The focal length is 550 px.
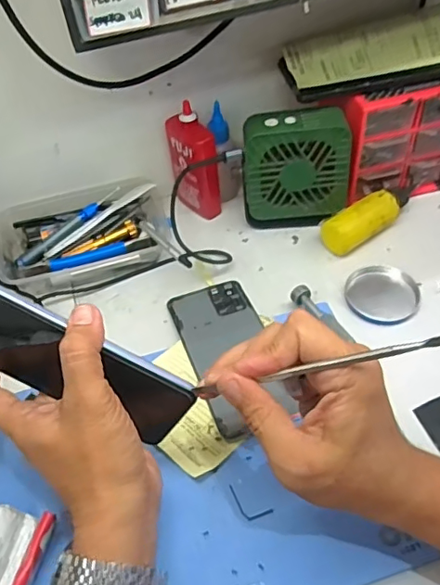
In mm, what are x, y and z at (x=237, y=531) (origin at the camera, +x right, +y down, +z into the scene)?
(12, 165, 370)

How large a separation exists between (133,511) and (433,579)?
0.203m

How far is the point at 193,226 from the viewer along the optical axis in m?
0.582

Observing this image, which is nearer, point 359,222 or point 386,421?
point 386,421

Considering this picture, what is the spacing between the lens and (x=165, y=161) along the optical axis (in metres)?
0.572

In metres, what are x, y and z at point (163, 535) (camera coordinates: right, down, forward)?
(-0.039, 0.168, 0.370)

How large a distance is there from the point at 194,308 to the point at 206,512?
18.8cm

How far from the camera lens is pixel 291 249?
0.551 meters

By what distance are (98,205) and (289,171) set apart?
0.195 m

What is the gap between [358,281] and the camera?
50.2 cm

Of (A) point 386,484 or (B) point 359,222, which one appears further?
(B) point 359,222

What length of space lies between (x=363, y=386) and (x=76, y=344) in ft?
0.528

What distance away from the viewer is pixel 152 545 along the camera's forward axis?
1.052 ft

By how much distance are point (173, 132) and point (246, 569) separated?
392 millimetres

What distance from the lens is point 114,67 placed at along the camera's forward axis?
1.547 ft

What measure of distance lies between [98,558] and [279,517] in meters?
0.135

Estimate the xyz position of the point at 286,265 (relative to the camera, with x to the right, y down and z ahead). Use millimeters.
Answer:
(65, -26, 537)

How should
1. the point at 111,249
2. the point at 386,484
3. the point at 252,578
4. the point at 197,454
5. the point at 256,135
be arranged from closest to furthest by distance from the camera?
the point at 386,484 < the point at 252,578 < the point at 197,454 < the point at 256,135 < the point at 111,249

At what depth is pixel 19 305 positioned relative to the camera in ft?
1.061

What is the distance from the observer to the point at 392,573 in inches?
13.84

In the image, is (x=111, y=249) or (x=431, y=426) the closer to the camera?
(x=431, y=426)

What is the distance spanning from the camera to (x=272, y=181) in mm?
528

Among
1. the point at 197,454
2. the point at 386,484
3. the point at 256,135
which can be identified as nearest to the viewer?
the point at 386,484
